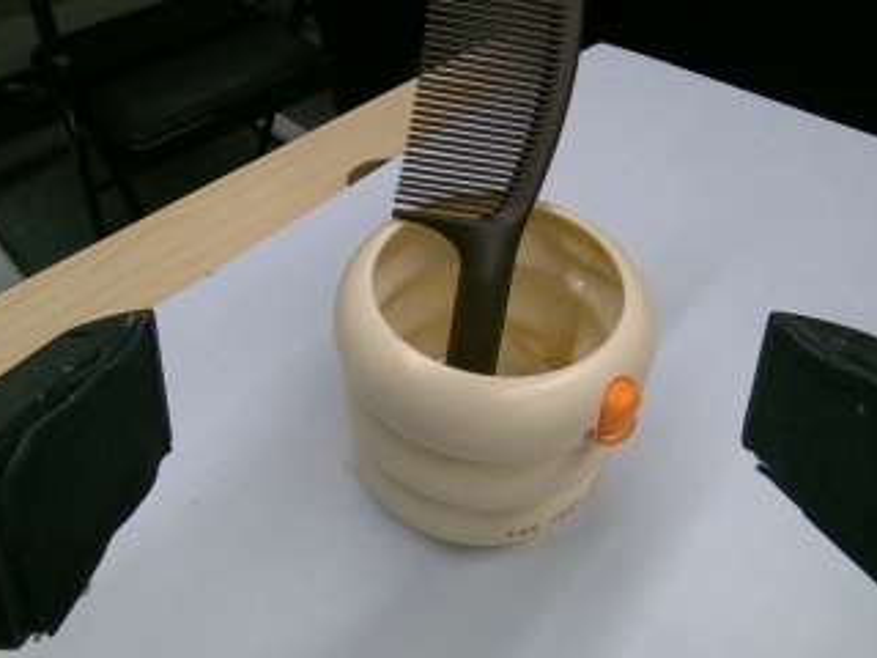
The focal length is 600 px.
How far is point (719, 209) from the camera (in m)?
0.363
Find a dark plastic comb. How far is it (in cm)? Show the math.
Position in the image: (494, 165)
Opposite edges: (403, 165), (540, 189)
Size in pixels = √((540 - 403)² + (189 - 165)²) = 139 px
Real size ≈ 4.6 cm
Distance = focal length · real size / size in pixels = 600 · 4.6 / 139 = 19.9 cm
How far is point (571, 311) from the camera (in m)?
0.232
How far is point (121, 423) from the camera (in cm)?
8.0
